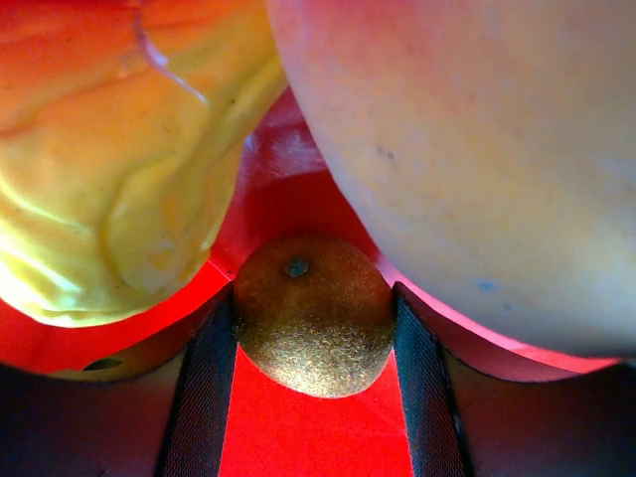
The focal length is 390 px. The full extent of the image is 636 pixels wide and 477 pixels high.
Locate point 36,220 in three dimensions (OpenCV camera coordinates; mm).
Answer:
(-45, -3, 61)

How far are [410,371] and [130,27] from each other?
0.10m

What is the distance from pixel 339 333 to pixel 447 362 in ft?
0.13

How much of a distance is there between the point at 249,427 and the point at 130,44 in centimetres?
15.6

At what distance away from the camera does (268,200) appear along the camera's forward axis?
0.13 meters

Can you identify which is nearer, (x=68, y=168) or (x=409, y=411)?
(x=68, y=168)

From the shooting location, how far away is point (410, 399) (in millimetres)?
107

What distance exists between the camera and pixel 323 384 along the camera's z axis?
0.378 ft

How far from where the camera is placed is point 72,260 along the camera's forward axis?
0.07 metres

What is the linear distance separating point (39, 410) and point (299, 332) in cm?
7.3

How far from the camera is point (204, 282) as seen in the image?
0.520ft

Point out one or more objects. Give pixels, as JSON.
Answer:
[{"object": "peach", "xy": [477, 149]}]

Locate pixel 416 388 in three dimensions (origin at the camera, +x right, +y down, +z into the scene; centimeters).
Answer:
(2.6, 4.0, 10.0)

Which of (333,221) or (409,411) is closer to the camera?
(409,411)

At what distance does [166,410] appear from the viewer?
69mm

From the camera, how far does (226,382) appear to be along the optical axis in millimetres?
112

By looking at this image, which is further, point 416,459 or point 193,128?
point 416,459

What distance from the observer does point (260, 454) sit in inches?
6.52
